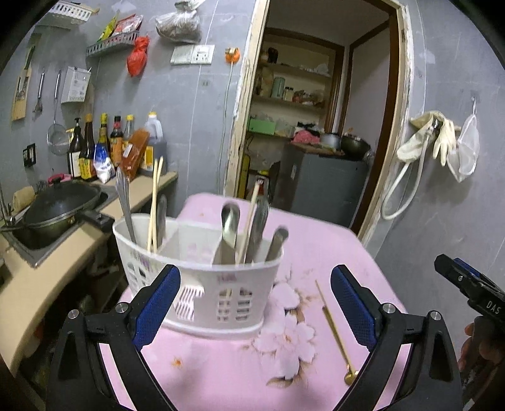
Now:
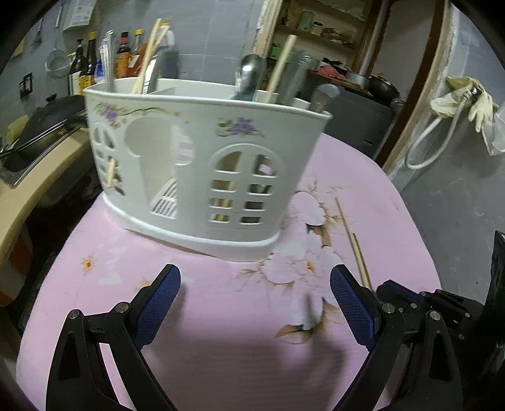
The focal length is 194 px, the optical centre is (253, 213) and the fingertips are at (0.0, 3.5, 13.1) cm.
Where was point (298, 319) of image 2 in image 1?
[281, 373]
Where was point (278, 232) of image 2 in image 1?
[262, 319]
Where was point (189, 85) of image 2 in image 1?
[188, 226]
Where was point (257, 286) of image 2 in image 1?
[251, 356]
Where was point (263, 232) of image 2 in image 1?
[251, 323]
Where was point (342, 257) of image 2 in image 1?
[314, 327]
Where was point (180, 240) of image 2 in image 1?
[196, 332]
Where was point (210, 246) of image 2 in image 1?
[217, 334]
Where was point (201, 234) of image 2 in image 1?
[210, 327]
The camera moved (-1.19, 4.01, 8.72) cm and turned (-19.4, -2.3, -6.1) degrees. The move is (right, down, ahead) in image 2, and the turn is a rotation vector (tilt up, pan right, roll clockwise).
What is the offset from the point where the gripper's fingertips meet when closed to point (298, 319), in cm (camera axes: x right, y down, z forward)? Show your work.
Match in image 1: (281, 373)
Lens distortion: too large to triangulate
Estimated depth: about 13.5 cm
Right of the camera: about 3.5 cm
Down from the camera: about 8.4 cm
From the fingertips = (right, down, depth) - fingertips = (3.5, 8.4, 13.5) - (0.0, 3.5, 13.1) = (3.5, 4.9, 0.4) cm
Between the fingers? no
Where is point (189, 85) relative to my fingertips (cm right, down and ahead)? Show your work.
Match in image 1: (188, 226)
Lens distortion: too large to triangulate
Estimated depth: about 13.2 cm
Right of the camera: about -5.4 cm
Down from the camera: about -10.9 cm
From the fingertips = (right, down, depth) - fingertips = (-5.4, -10.9, 13.2) - (0.0, 3.5, 13.1) = (-5.4, -14.4, 0.1) cm
Between the fingers? no
